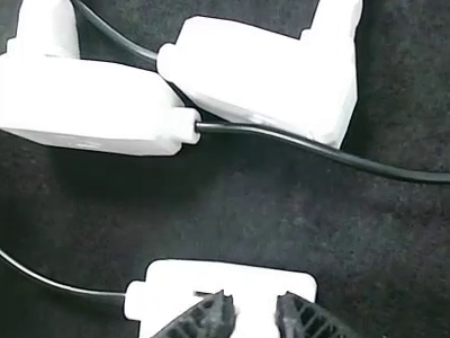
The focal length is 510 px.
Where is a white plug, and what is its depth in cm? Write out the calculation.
Position in the image: (250, 74)
Endpoints: (160, 51), (354, 63)
Size in pixels = sqrt((354 - 160)^2 + (63 - 51)^2) = 194 px
Actual size: about 5.3 cm
Distance from the camera = focal length * actual size / size in pixels = 510 * 5.3 / 194 = 13.9 cm
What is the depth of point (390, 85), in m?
0.15
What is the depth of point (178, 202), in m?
0.16
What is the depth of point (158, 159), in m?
0.16
